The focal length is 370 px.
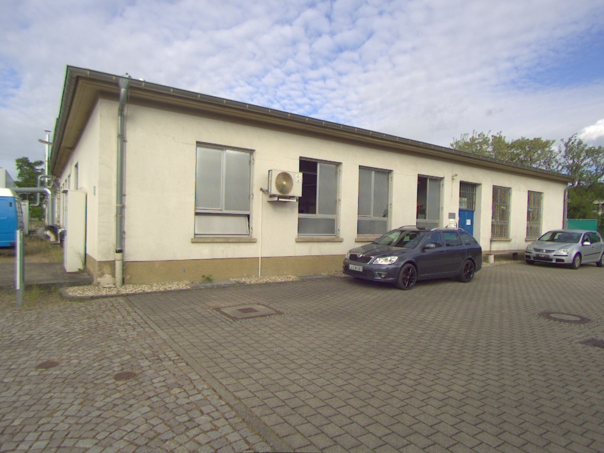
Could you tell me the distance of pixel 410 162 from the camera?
1352 centimetres

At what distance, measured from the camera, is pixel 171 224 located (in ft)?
27.9

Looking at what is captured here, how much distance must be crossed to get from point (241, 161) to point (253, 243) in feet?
6.81

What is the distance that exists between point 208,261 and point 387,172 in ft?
23.1

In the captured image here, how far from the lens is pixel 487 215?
54.5 feet

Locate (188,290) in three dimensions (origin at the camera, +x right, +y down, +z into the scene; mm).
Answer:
(-2325, 1269, 7482)

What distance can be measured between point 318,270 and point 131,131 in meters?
6.17

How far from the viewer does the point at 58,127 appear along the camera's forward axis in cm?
1120

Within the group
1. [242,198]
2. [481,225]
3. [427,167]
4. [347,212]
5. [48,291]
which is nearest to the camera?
[48,291]

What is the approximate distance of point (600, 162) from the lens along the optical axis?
4285 centimetres

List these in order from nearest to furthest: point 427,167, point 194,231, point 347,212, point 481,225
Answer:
point 194,231 < point 347,212 < point 427,167 < point 481,225

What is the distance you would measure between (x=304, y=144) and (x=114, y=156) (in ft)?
16.9

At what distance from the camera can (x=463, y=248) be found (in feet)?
34.4

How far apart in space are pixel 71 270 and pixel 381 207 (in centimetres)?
948

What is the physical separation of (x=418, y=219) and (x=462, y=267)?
3653mm

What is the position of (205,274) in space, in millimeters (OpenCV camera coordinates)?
(-2362, 1121, 8936)

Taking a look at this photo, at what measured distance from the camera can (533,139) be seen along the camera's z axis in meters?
46.2

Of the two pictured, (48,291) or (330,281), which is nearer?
(48,291)

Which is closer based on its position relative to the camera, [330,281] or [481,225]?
[330,281]

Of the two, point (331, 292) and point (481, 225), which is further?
point (481, 225)

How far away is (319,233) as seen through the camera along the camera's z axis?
1129cm

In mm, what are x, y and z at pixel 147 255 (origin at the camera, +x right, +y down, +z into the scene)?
(-3478, 621, 8190)

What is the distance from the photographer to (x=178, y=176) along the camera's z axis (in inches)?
337
